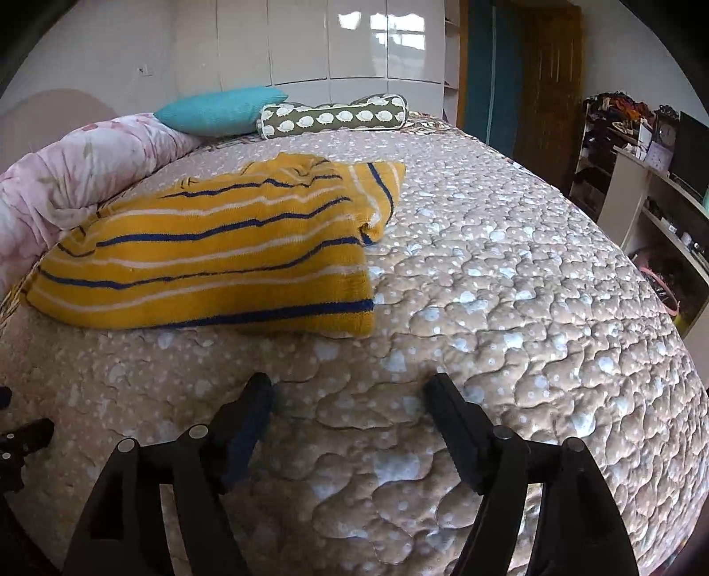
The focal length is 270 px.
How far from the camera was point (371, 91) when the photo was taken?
157.6 centimetres

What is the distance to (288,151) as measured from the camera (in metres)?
0.448

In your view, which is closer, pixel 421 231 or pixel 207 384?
pixel 207 384

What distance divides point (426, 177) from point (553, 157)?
8.403 feet

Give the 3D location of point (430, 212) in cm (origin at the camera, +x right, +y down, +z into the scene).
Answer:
(7.1, -8.2, 22.6)

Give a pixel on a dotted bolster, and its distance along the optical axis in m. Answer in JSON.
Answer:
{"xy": [333, 118], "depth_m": 0.599}

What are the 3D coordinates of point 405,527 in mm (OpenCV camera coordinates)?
(19, 78, 70)

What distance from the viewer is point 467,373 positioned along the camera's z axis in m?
0.114

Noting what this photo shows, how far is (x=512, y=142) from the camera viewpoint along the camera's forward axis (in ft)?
7.783

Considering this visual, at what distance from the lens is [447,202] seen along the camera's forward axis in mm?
249

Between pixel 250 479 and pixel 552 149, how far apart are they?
2.925 m

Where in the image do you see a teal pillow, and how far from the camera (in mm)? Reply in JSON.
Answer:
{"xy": [217, 110], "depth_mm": 578}

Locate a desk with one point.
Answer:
(642,186)

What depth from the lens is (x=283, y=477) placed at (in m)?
0.085

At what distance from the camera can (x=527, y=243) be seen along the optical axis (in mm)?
191

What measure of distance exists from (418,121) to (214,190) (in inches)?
35.76

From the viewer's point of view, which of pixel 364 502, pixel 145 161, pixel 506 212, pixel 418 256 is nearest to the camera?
pixel 364 502

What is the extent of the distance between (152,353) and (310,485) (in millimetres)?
113

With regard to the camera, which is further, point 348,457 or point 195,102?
point 195,102

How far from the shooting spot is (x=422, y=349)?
12.5cm
